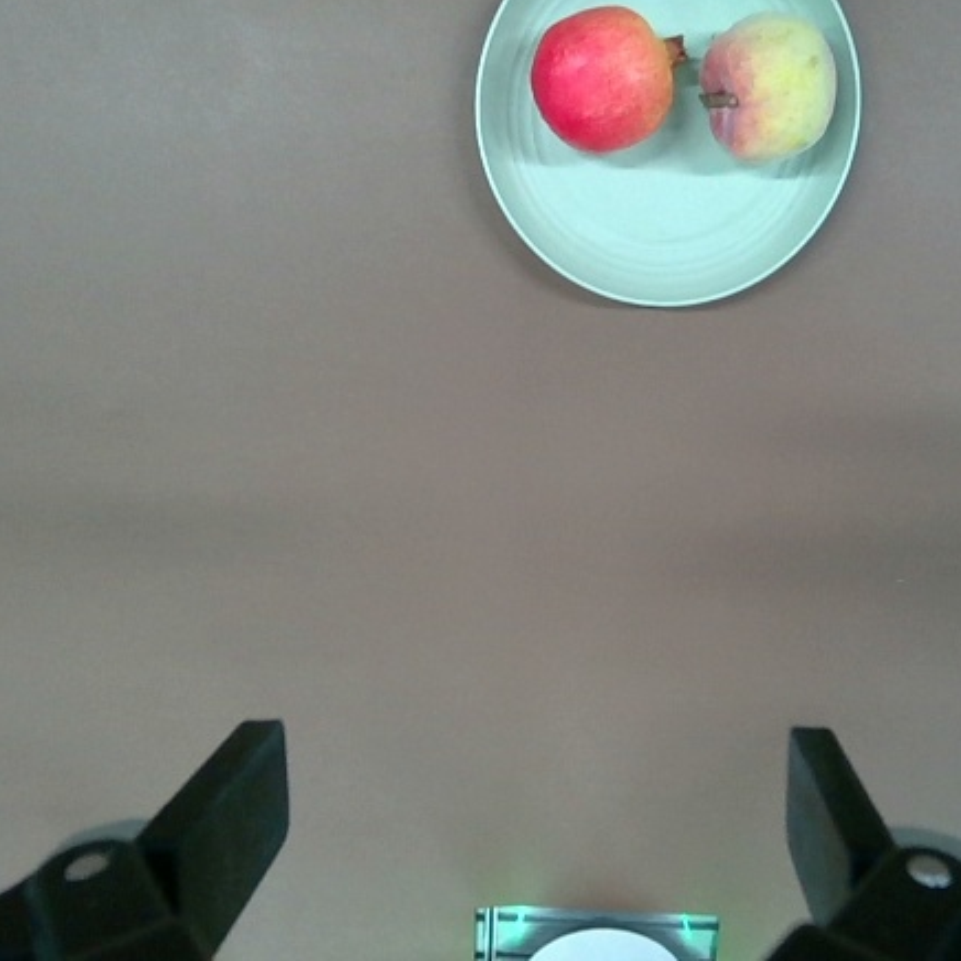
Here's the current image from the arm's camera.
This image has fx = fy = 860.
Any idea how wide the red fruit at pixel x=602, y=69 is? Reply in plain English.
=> Width-wise, the red fruit at pixel x=602, y=69 comes in at 7.8 cm.
